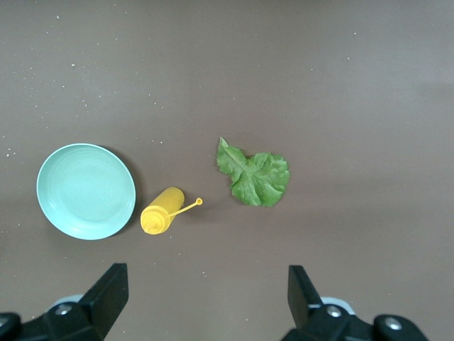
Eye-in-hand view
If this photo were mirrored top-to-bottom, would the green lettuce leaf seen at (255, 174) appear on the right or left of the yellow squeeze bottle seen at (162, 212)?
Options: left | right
right
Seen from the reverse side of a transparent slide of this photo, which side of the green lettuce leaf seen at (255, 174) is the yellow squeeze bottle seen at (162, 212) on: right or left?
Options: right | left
right
